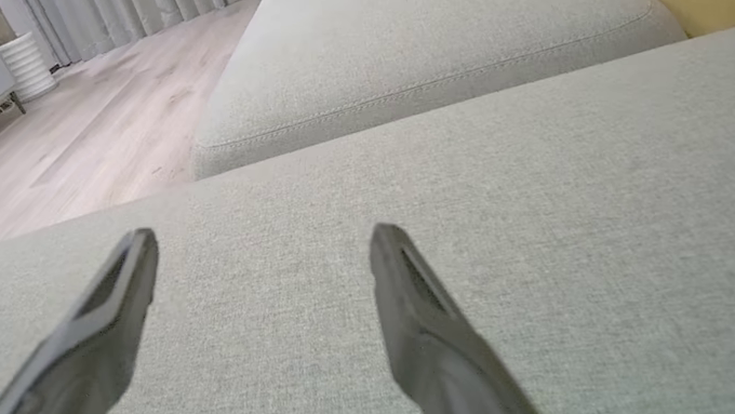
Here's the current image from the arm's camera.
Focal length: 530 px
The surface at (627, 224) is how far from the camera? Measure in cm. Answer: 26.2 cm.
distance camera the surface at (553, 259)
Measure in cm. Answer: 25.2 cm.
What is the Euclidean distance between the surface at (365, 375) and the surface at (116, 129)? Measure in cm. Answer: 200.8 cm.
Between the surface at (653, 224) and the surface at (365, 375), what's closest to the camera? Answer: The surface at (365, 375).
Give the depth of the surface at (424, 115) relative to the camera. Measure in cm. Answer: 43.3 cm.
